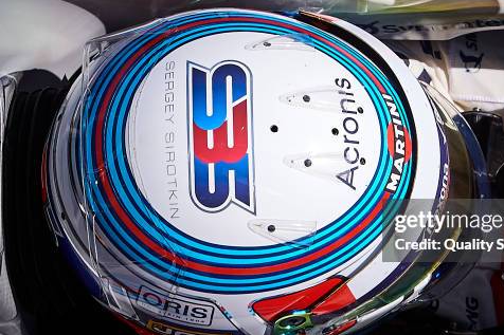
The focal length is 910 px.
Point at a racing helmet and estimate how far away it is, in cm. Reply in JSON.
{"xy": [250, 180], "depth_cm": 66.8}
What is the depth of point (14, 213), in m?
0.78
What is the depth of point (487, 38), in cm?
92.9
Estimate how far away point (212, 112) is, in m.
0.67
